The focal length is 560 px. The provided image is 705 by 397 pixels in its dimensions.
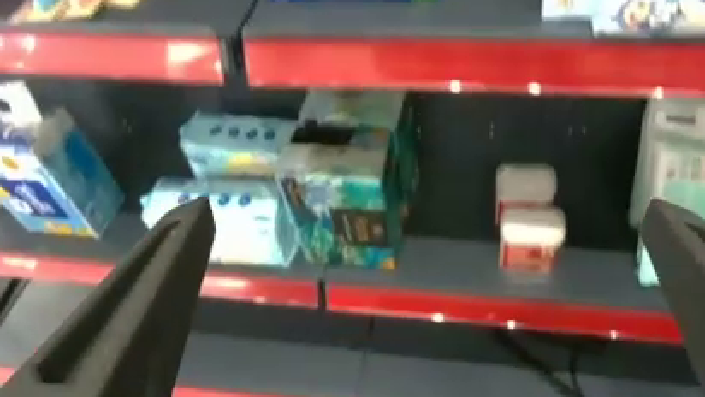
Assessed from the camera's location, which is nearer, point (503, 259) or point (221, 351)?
point (503, 259)

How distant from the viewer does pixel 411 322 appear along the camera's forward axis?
111.1 centimetres

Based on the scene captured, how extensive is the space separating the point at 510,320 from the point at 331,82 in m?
0.433

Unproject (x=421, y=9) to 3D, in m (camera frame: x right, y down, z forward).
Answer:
(0.063, -0.167, 0.507)

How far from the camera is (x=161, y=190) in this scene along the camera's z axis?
80.7 cm

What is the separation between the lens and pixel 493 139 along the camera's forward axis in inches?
34.17

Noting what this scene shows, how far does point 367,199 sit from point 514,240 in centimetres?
20.7

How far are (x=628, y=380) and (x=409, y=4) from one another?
0.857 m

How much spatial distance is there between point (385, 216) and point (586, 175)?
14.22 inches

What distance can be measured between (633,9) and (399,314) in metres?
0.492

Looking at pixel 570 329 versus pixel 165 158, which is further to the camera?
pixel 165 158

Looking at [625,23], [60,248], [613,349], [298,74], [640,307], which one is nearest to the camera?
[625,23]

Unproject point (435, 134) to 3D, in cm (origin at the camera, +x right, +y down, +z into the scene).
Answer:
(13.2, -10.0, 88.7)

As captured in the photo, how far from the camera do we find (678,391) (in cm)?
98.2

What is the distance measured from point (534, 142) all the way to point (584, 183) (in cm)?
10.1

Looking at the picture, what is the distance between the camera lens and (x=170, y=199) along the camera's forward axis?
796 millimetres

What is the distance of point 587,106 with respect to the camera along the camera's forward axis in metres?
0.804

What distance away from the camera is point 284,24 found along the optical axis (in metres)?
0.514

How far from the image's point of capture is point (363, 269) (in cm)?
79.7

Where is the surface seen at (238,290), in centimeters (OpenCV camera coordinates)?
(-16.3, 13.3, 81.5)

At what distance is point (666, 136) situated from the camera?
73.0 centimetres

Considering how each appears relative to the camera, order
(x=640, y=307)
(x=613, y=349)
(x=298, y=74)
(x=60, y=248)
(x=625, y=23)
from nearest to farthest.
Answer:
(x=625, y=23)
(x=298, y=74)
(x=640, y=307)
(x=60, y=248)
(x=613, y=349)

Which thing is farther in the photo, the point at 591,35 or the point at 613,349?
the point at 613,349
